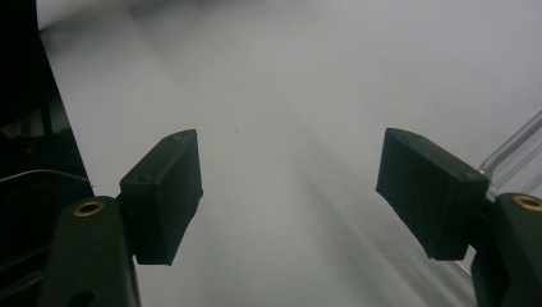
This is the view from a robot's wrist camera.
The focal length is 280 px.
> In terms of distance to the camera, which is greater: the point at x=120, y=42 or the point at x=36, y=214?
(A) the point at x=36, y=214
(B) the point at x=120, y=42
B
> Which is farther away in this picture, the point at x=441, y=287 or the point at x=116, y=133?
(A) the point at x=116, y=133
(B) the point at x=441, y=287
A
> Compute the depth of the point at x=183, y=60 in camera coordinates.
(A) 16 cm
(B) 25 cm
B
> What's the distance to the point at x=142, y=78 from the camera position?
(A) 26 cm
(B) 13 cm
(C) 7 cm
A
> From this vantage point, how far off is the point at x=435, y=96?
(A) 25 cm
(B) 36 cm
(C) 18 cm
C
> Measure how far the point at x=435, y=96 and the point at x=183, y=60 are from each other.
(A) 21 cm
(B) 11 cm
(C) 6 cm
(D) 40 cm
A
